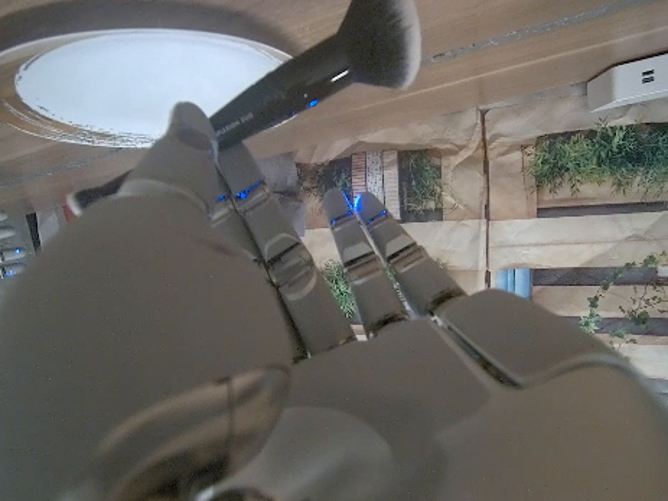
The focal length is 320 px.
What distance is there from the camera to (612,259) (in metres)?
0.545

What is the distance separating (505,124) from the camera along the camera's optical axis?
56.0 cm

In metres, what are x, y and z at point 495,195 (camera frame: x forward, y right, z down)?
(0.561, 0.278, -0.086)

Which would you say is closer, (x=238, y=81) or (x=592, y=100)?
(x=238, y=81)

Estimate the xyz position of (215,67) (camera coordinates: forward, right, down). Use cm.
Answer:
(26.3, -9.5, -13.4)

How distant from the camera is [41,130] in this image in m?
0.308

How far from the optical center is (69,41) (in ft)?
0.629

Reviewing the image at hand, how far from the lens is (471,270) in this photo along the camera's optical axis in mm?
578

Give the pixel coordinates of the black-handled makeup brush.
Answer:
(309, 74)

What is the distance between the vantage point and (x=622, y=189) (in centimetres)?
53.3

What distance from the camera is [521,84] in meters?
0.475

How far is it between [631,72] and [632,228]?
0.739 ft

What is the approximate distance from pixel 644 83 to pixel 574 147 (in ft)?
0.352

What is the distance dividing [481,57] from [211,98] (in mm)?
284

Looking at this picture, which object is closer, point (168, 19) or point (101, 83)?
point (168, 19)

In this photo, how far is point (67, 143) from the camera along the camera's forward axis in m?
0.381

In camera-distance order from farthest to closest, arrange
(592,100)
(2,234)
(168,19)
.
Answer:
1. (592,100)
2. (2,234)
3. (168,19)

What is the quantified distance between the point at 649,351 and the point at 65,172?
3.260 ft
